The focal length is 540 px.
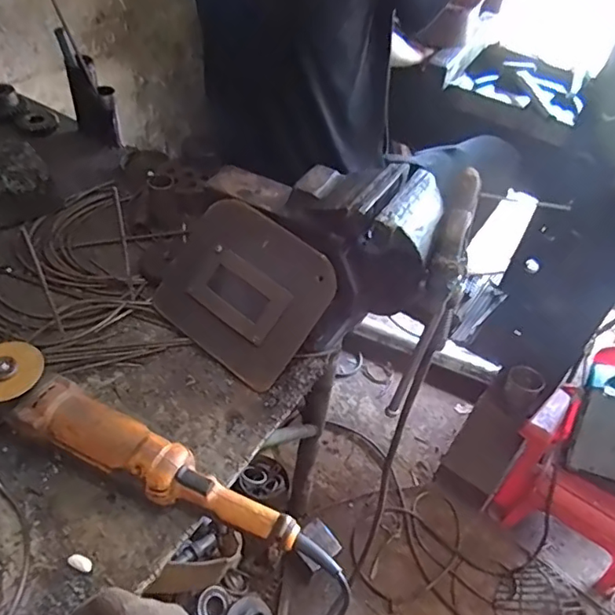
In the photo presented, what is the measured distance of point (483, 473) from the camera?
1.461 m

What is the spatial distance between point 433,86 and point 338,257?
2.376 ft

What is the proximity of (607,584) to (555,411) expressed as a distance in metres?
0.444

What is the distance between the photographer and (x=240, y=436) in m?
0.621

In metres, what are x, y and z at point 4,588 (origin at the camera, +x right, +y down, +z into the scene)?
(-0.280, 0.259, 0.479)

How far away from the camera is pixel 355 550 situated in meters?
1.376

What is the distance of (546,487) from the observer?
1.375 m

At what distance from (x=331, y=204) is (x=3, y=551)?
1.638 ft

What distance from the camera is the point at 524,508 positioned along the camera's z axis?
55.81 inches

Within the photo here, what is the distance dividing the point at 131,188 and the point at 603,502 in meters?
1.323

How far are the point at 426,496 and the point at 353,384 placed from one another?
431mm

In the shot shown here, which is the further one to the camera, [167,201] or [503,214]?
[503,214]

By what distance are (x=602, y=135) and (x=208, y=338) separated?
895 mm

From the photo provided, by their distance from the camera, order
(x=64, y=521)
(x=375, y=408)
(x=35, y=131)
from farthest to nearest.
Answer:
1. (x=375, y=408)
2. (x=35, y=131)
3. (x=64, y=521)

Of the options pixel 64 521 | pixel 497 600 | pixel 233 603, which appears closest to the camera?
pixel 64 521

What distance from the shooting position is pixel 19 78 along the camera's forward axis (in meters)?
1.182

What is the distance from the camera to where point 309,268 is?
2.222 ft

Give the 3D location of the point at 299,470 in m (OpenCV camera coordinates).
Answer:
(-0.019, 0.384, 1.255)

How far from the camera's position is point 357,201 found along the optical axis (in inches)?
24.37

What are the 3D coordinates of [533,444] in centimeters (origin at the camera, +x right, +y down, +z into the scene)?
(58.3, 35.7, 139.8)

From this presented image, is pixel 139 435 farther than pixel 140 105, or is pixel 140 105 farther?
pixel 140 105

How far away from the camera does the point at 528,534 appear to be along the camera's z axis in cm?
144.8

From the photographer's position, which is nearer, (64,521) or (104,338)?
(64,521)
